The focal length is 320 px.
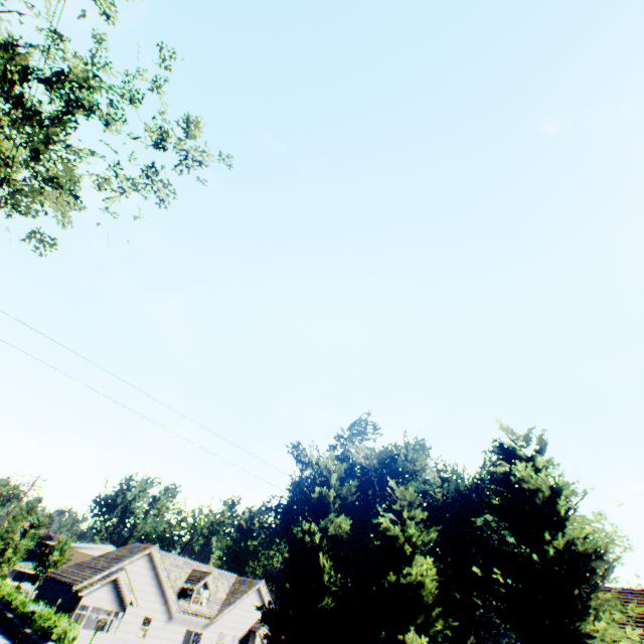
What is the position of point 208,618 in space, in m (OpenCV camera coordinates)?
(-12.07, 31.61, 34.34)

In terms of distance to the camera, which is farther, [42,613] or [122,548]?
[122,548]

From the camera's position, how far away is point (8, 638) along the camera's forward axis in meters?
22.7

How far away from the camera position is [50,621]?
72.6 feet

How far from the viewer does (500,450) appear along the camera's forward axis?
1065 centimetres

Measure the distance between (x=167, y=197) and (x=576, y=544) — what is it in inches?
713

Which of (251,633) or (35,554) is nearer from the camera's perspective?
(251,633)

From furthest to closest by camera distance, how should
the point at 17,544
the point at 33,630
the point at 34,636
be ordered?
the point at 17,544
the point at 33,630
the point at 34,636

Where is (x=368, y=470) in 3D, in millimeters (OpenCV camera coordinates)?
(2409, 7641, 16578)

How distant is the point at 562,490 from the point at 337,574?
28.6 feet

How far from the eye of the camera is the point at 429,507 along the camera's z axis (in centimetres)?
1543

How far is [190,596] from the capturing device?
114ft

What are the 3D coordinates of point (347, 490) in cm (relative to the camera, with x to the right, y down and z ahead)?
(114, 748, 1428)

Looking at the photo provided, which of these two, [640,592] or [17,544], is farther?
[17,544]

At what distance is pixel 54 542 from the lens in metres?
60.0

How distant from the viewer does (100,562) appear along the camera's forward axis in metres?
32.3

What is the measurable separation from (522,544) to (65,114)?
2076 cm

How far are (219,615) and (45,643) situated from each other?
20.3 m

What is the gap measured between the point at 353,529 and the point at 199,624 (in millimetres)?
30235

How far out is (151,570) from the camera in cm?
3250

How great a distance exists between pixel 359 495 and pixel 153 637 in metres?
31.2

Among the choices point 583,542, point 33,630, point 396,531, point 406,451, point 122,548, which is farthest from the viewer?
point 122,548

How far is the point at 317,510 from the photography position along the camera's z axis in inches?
546
